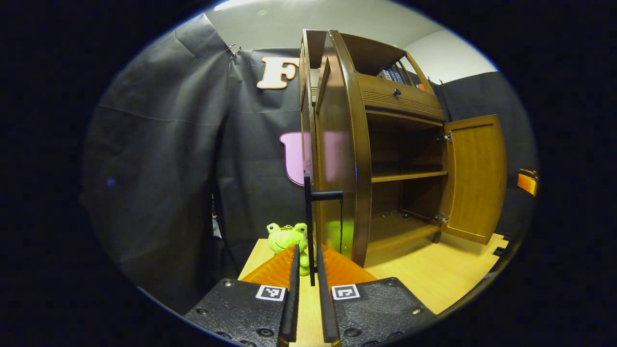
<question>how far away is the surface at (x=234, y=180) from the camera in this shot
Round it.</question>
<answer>25 inches.</answer>
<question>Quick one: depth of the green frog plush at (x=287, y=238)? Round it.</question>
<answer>18 inches.</answer>
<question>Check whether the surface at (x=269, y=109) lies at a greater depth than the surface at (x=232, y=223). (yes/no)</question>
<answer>Yes.</answer>
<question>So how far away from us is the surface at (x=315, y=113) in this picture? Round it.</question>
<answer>14 inches.</answer>
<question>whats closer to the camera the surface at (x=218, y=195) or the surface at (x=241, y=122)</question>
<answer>The surface at (x=218, y=195).</answer>
